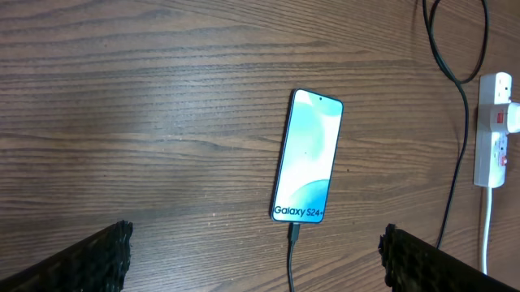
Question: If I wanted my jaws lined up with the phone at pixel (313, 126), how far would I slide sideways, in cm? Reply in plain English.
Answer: 6.3 cm to the right to line up with the phone at pixel (313, 126).

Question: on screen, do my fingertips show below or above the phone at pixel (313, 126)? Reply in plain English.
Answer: In the photo, the fingertips are below the phone at pixel (313, 126).

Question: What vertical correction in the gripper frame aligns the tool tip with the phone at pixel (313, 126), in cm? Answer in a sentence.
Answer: For the arm to point straight at the phone at pixel (313, 126), its up/down shift in gripper coordinates is 4.6 cm down.

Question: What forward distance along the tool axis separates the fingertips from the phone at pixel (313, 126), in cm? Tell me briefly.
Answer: 22.5 cm from the fingertips.

